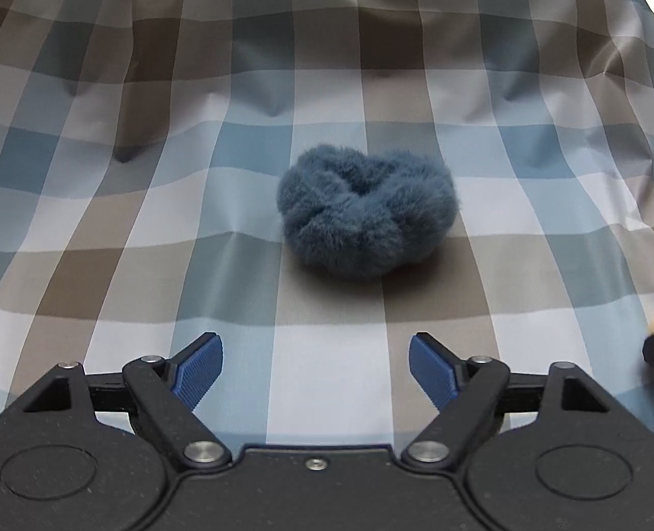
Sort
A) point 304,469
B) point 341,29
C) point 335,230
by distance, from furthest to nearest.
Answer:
point 341,29, point 335,230, point 304,469

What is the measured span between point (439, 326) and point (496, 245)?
76 millimetres

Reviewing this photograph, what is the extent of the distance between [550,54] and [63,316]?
0.495 metres

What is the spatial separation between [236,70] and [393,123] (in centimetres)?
15.9

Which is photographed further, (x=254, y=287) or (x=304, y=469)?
(x=254, y=287)

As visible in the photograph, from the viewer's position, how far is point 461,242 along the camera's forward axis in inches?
9.63

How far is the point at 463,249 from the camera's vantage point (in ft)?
0.788

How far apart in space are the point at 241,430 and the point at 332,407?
47mm

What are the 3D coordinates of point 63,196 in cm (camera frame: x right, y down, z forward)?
(-24.7, -6.2, 29.3)

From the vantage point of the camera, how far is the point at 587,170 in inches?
11.00

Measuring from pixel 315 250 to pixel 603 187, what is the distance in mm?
260

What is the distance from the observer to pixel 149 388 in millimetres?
79

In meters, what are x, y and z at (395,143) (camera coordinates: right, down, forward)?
(0.057, -0.101, 0.304)

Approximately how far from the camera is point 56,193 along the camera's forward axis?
0.292 m

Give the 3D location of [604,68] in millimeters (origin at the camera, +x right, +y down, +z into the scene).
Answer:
(306, -210, 293)

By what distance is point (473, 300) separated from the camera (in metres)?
0.216

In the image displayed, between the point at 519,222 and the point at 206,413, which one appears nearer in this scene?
the point at 206,413

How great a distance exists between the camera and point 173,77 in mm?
312

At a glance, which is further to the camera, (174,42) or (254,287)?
(174,42)

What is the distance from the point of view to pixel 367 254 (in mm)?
210

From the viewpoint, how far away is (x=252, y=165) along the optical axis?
28.6cm

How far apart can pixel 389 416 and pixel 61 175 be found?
13.75 inches

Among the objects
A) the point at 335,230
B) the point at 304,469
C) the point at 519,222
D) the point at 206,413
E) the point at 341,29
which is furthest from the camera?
the point at 341,29
